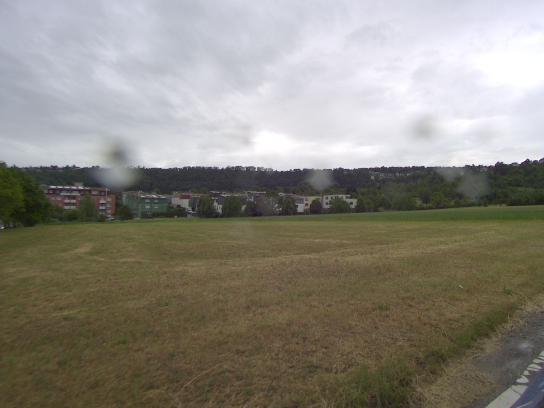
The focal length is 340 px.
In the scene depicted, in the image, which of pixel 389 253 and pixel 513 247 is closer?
pixel 389 253

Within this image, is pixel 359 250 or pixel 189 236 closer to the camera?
pixel 359 250

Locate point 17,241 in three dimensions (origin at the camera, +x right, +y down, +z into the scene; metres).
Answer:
(-12.02, 1.70, 16.51)

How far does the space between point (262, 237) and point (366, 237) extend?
5.16 metres

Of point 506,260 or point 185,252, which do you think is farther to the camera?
point 185,252

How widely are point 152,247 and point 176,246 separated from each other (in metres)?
0.90

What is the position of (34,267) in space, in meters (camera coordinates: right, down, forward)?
(-6.23, 1.60, 9.14)

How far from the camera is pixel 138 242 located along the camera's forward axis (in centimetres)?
1486

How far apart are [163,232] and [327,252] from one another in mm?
14645

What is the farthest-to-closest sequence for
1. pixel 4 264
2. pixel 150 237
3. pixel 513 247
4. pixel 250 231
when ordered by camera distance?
pixel 250 231 > pixel 150 237 > pixel 513 247 > pixel 4 264

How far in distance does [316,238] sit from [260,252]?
16.4ft

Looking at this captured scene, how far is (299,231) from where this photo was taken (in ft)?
69.7

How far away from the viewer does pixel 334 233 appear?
19519 mm

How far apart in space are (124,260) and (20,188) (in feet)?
140

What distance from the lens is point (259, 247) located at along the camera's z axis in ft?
40.1

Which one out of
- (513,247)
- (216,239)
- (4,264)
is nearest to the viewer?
(4,264)

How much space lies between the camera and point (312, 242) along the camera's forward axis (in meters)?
13.8

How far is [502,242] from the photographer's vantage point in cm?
1245

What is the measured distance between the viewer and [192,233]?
20392 mm

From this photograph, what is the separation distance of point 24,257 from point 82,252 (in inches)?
62.8

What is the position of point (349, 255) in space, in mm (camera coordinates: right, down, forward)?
(2180, 1385, 9465)

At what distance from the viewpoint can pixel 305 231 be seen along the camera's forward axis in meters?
21.0

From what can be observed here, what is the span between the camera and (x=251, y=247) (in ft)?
40.6
